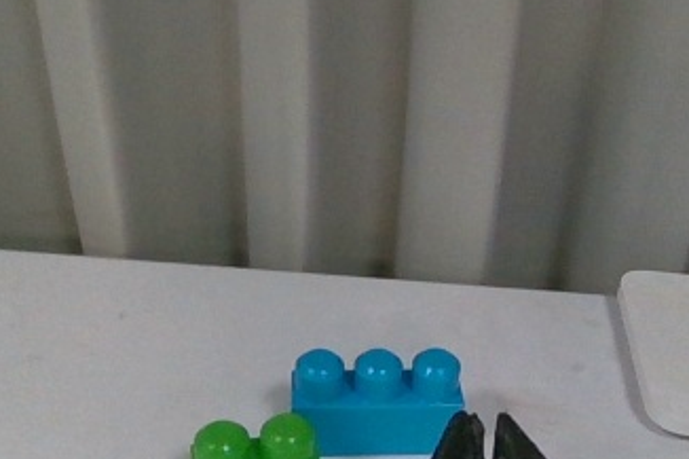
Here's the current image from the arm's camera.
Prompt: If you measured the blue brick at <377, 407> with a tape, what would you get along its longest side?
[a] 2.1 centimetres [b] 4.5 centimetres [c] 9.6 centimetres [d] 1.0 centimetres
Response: [c] 9.6 centimetres

